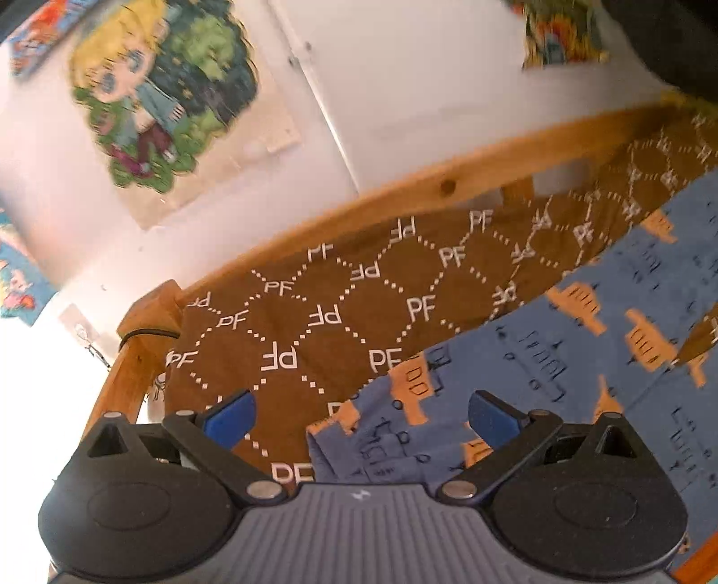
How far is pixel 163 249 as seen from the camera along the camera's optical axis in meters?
0.444

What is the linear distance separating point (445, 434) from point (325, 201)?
0.367 metres

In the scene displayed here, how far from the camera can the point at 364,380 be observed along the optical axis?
0.809 ft

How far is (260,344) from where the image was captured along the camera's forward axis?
0.838 feet

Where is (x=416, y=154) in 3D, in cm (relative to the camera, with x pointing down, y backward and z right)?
(-22.5, -44.0, 7.9)

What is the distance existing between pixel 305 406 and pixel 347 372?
43 millimetres

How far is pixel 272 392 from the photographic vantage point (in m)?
0.229

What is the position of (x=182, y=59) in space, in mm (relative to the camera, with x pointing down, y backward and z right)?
(-340, -301, -244)

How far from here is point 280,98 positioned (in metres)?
0.367

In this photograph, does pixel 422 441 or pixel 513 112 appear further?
pixel 513 112

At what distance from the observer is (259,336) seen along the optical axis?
0.855ft

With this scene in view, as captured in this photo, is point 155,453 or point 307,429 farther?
point 307,429

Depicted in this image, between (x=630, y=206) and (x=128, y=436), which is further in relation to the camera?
(x=630, y=206)

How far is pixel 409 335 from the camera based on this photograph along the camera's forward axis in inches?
10.95

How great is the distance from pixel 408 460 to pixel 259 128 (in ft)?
1.395

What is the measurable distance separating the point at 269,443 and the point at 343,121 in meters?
0.401

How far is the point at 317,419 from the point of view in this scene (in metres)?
0.219

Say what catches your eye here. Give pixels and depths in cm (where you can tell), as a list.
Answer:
- waistband [340,432]: 19.9 cm
- brown patterned bedspread [324,314]: 28.8 cm
- corner post [147,323]
- wooden bed rail [448,189]: 37.5 cm
- blue pants [561,359]: 22.4 cm
